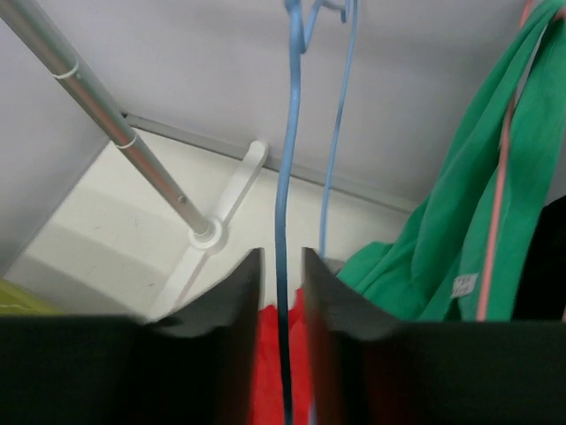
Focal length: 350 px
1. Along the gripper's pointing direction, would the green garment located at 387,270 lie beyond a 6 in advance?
no
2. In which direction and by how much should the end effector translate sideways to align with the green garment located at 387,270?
12.2 cm to the right
